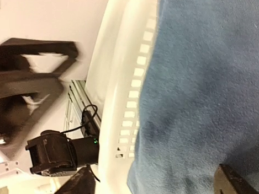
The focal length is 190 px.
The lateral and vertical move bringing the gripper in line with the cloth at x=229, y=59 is 4 cm to the right and 6 cm up.
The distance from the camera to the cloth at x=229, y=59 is 10 cm.
